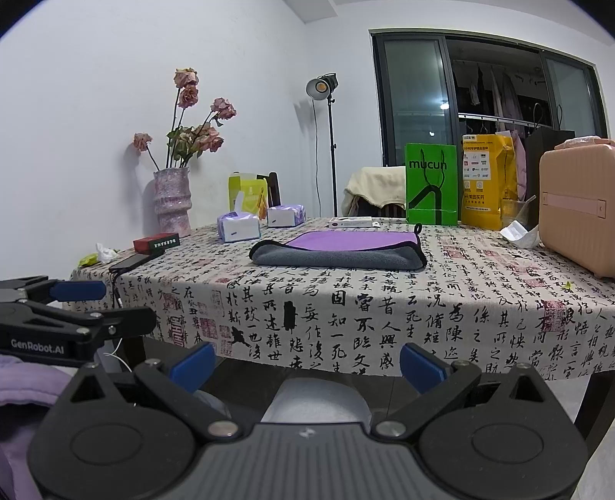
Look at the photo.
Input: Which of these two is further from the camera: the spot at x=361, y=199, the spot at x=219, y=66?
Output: spot at x=361, y=199
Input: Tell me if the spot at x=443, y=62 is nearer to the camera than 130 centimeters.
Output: no
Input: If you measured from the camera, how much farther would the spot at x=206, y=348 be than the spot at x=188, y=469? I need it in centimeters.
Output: 7.9
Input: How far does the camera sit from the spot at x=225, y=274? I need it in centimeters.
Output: 44.7
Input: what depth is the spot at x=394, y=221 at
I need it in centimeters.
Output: 94.4
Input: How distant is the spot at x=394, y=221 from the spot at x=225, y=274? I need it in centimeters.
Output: 68.1
